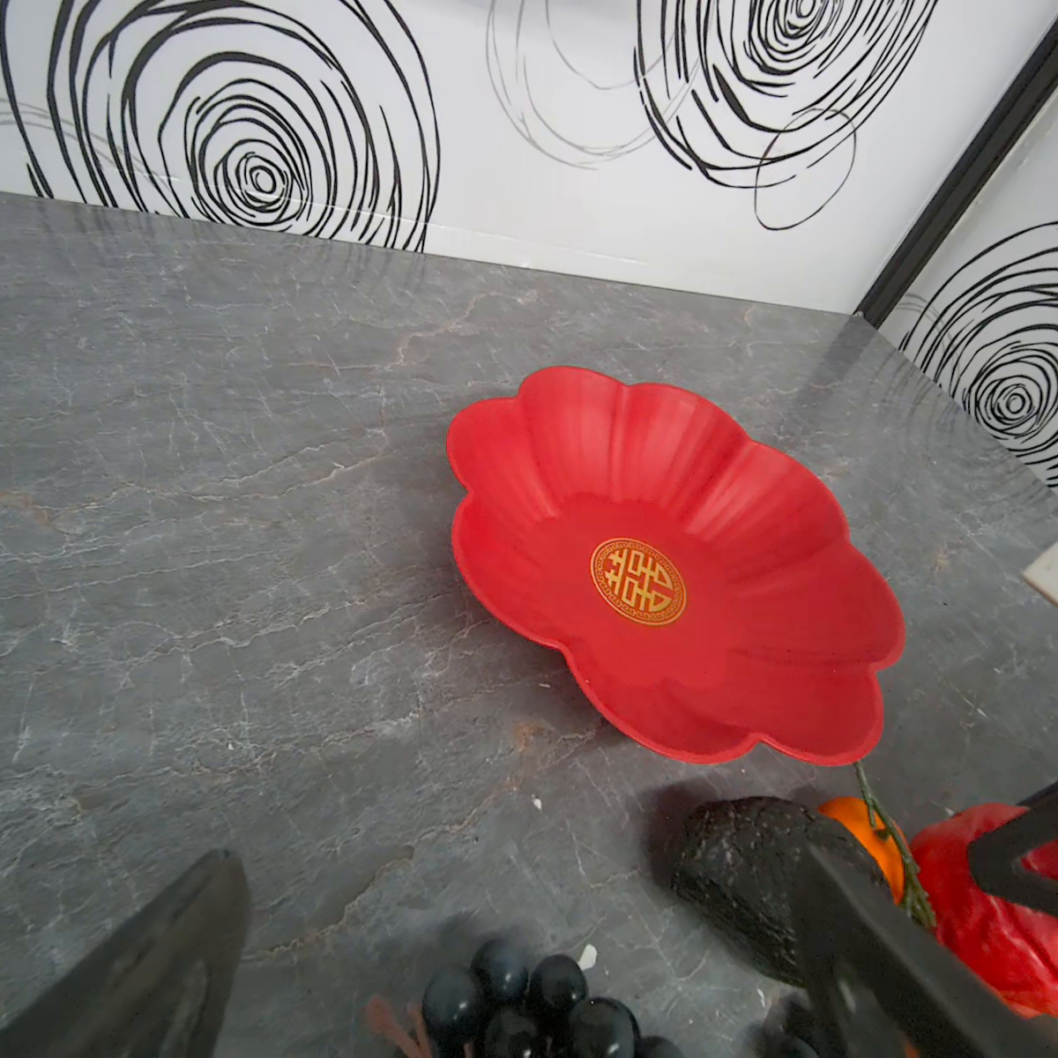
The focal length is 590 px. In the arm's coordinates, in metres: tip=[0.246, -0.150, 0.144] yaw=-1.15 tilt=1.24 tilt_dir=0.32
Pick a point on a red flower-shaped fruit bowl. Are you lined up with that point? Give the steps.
Red flower-shaped fruit bowl: pixel (594, 438)
Where the gripper would land, going straight down: (405, 1002)
Offset right in the picture ≈ 0.090 m
Offset up in the picture ≈ 0.283 m
Picture right, in the arm's axes = (cos(yaw), sin(yaw)) = (cos(-1.15), sin(-1.15)) = (0.408, -0.913)
Picture up, in the arm's axes = (-sin(yaw), cos(yaw)) = (0.913, 0.408)
Move = offset right * picture right + offset up * picture up = 0.090 * (0.408, -0.913) + 0.283 * (0.913, 0.408) = (0.295, 0.033) m
Goal = tip + move = (0.246, -0.150) + (0.295, 0.033) = (0.541, -0.117) m
Length of the move = sqrt(0.295^2 + 0.033^2) = 0.297 m
Lined up (within 0.02 m)? 0.297 >= 0.02, so no
